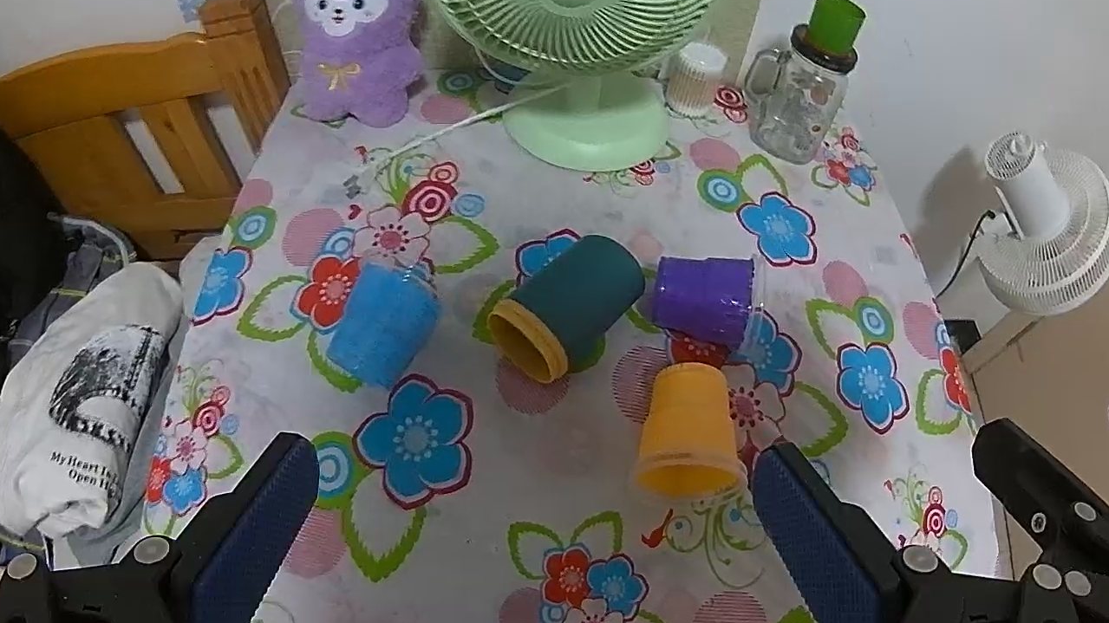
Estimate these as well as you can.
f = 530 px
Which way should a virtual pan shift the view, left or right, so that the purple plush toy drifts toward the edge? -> right
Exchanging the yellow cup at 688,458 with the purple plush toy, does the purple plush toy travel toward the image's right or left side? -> right
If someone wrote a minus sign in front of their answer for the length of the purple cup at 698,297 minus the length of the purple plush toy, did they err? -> no
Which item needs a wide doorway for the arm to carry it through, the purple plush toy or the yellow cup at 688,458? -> the purple plush toy
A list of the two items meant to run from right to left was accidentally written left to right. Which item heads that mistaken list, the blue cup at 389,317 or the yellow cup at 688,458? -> the blue cup
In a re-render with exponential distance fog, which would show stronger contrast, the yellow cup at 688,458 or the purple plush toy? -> the yellow cup
